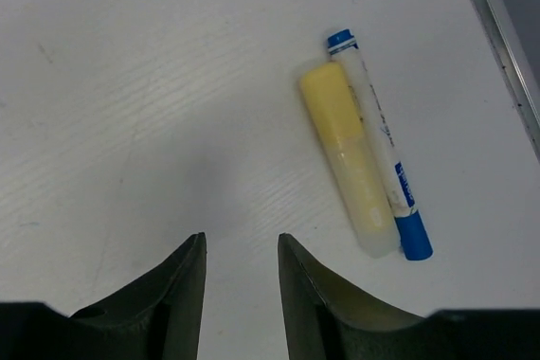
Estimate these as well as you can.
<question>How long is the yellow-capped pen at 330,103 physically, in cm?</question>
<answer>11.8 cm.</answer>
<question>The yellow-capped pen at 330,103: how wide, in cm?</question>
<answer>2.3 cm.</answer>
<question>For this image, determine the depth of the white pen at 343,46. Use cm.</question>
<answer>20.0 cm.</answer>
